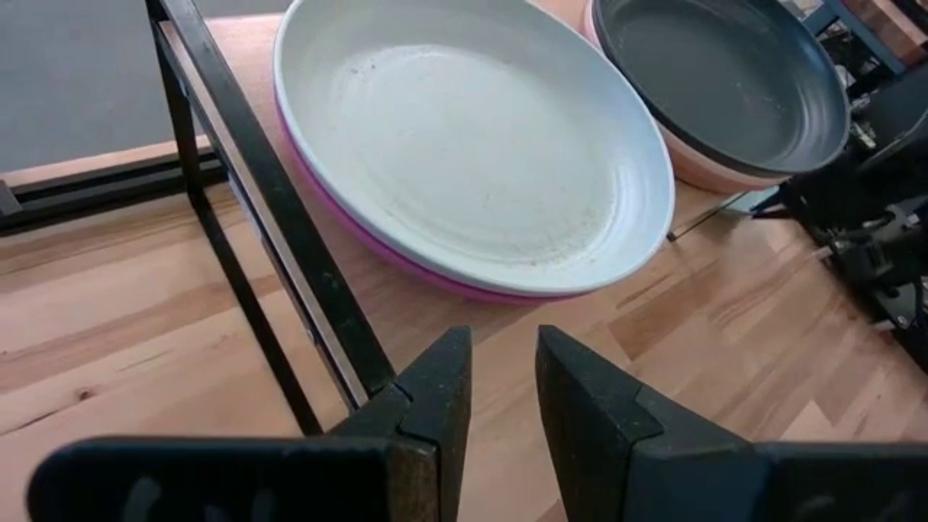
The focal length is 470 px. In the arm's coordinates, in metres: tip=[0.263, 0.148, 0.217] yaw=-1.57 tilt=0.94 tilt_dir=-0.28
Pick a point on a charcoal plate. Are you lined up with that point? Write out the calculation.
Charcoal plate: at (719, 73)
Spot straight below the gripper: (355, 470)
Gap right in the image ~ 0.220 m
Gap up in the image ~ 0.274 m
Image right, in the arm's axes = (cos(yaw), sin(yaw)) = (cos(-1.57), sin(-1.57)) = (0.001, -1.000)
Image up, in the arm's axes = (-sin(yaw), cos(yaw)) = (1.000, 0.001)
Move = gap right * image right + gap up * image up = 0.220 * (0.001, -1.000) + 0.274 * (1.000, 0.001) = (0.274, -0.220) m
New position = tip + move = (0.263, 0.148) + (0.274, -0.220) = (0.537, -0.072) m
Distance to move = sqrt(0.274**2 + (-0.220)**2) = 0.351 m
Lined up (within 0.02 m)? 0.351 >= 0.02, so no
